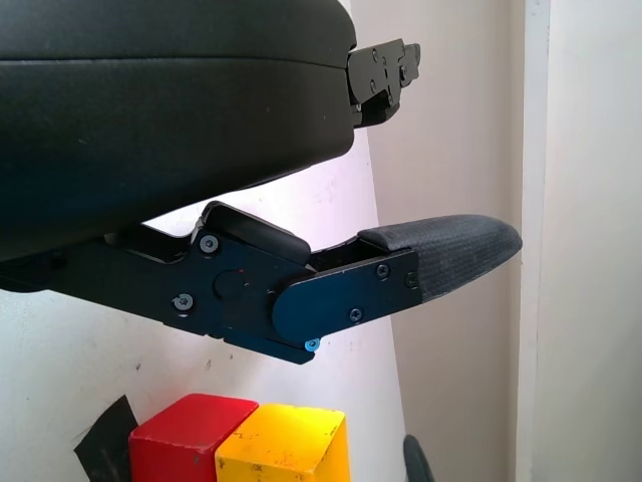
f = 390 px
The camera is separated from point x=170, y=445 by 15.0 cm.
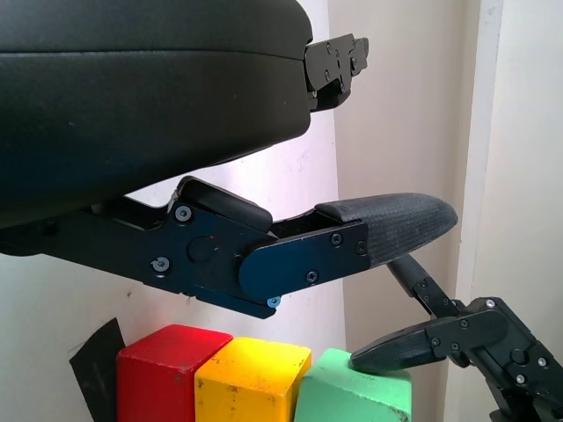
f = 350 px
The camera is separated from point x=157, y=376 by 15.1 cm.
